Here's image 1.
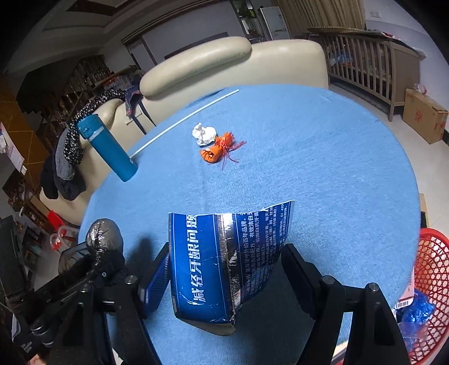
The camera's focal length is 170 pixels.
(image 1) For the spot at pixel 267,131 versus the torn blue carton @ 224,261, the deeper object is the spot at pixel 267,131.
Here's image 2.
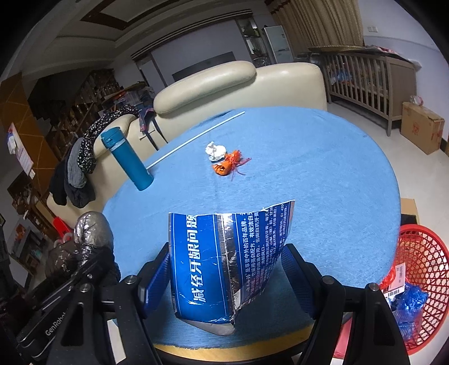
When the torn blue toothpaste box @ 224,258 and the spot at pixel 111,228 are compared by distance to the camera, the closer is the torn blue toothpaste box @ 224,258.
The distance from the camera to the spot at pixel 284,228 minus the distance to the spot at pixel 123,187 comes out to -49.8 cm.
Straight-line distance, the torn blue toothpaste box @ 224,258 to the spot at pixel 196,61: 490.2 cm.
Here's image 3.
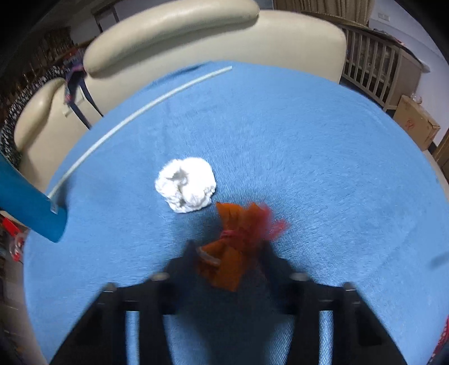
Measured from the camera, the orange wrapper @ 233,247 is 12.1 cm away.
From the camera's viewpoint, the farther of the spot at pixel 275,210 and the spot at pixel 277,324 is the spot at pixel 275,210.
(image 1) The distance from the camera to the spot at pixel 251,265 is 9.7 cm.
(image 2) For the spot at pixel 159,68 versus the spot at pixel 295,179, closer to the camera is the spot at pixel 295,179.
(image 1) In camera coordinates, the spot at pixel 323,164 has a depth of 23.5 cm.
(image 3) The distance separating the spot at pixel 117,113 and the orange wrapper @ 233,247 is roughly 43.5 cm.
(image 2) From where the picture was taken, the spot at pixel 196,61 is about 337.1 cm away.
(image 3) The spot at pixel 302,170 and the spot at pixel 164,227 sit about 15.3 cm from each other.
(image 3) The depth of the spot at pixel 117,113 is 33.5 cm.
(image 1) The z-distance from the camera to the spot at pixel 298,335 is 11.7 cm.
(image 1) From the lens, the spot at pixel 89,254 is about 15.1 cm away.
